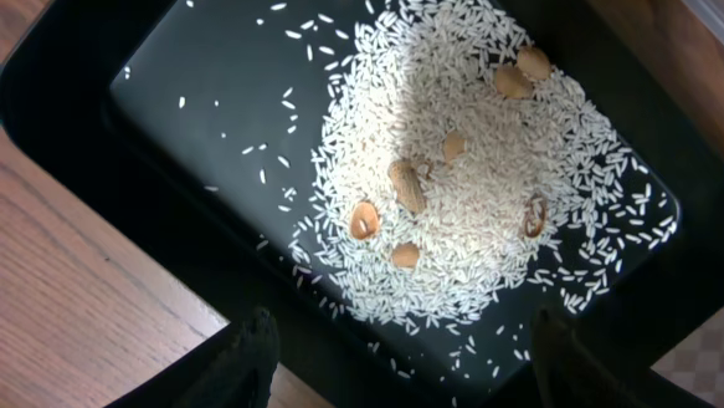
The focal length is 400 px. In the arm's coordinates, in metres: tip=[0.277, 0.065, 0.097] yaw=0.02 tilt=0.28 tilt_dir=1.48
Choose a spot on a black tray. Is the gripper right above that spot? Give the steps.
Black tray: at (70, 57)
Going straight down, the gripper lands at: (391, 216)
Error right in the image ≈ -0.130 m
Error up in the image ≈ 0.071 m
Image right, in the arm's axes = (cos(yaw), sin(yaw)) = (cos(0.02), sin(0.02)) = (1.000, 0.020)
Image up, in the arm's axes = (-sin(yaw), cos(yaw)) = (-0.020, 1.000)
Move = error right × image right + error up × image up = -0.130 × (1.000, 0.020) + 0.071 × (-0.020, 1.000) = (-0.131, 0.068) m
Goal = tip + move = (0.277, 0.065) + (-0.131, 0.068) = (0.146, 0.133) m
Length of the move = √((-0.131)² + 0.068²) = 0.148 m
Lined up (within 0.02 m)? 0.148 ≥ 0.02, so no
